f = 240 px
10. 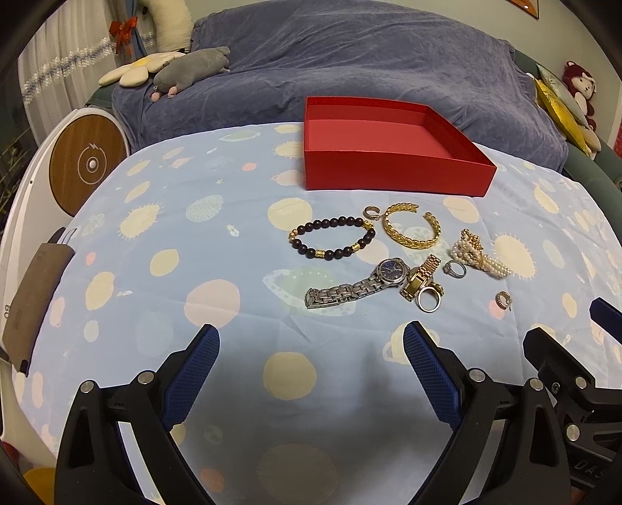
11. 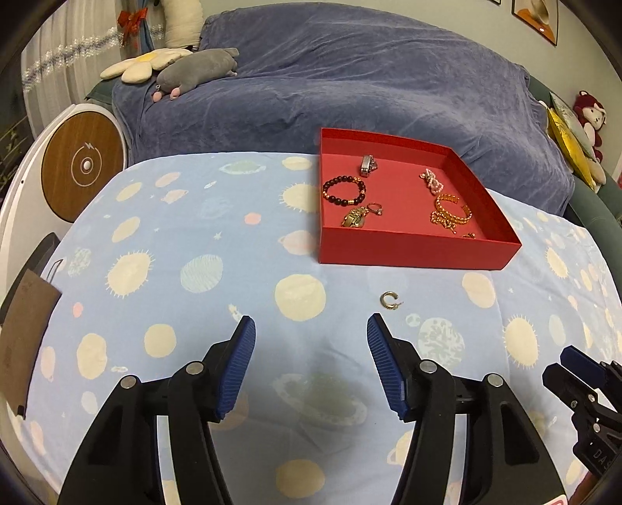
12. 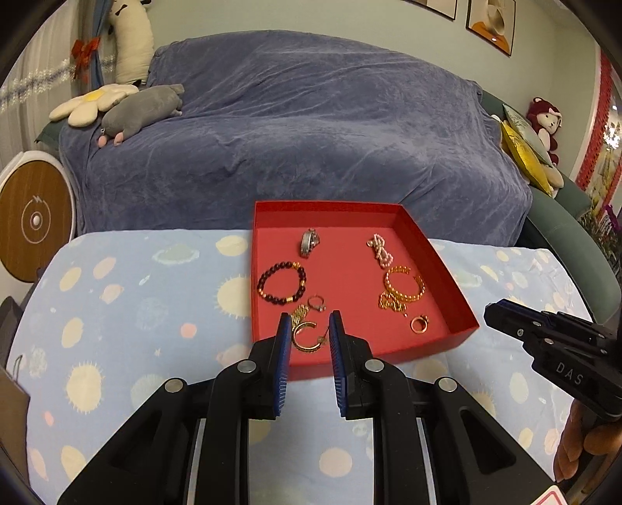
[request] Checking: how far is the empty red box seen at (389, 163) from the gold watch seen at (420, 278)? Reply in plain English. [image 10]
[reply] Best guess: 12.9 centimetres.
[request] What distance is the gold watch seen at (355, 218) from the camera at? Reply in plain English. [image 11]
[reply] I'd say 26.2 centimetres.
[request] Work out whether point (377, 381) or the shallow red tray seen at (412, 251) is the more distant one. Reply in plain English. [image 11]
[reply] The shallow red tray seen at (412, 251), by depth.
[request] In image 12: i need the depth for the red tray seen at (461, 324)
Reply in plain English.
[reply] I'd estimate 24.8 centimetres.
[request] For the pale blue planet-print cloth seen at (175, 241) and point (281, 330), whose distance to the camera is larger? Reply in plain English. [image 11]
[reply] That would be the pale blue planet-print cloth seen at (175, 241).
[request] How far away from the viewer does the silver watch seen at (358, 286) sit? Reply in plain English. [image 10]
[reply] Approximately 18.2 centimetres.
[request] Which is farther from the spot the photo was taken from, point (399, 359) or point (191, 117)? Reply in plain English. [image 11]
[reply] Point (191, 117) lies farther out.
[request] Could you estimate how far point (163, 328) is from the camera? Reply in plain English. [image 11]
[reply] Point (163, 328) sits about 18.3 centimetres away.
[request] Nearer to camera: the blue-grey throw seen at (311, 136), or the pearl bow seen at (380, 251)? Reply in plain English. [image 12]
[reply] It's the pearl bow.
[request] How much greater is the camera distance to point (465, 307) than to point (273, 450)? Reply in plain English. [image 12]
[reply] Depth difference is 8.1 centimetres.
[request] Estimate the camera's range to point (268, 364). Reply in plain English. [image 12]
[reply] Close to 8.1 centimetres.
